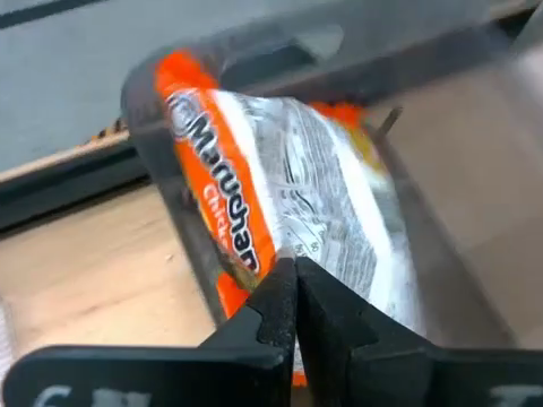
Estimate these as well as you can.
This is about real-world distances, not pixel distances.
how far is it pixel x=108, y=377 to pixel x=19, y=175
Roughly is fine.

18 cm

Pixel x=55, y=301 nearer to the lens than pixel x=108, y=377? Write 1 for yes and 0 for no.

0

Which is farther from the spot the photo was taken from, pixel x=415, y=139 or pixel x=534, y=317?

pixel x=415, y=139

So how far away from us is pixel x=372, y=68 in this picture? Roughly is fine.

22 cm

what is distance of pixel x=19, y=175 to the camera
Roughly is fine.

18 cm

From where this photo was taken, how far away is pixel x=269, y=329? Roughly is fine.

6 cm

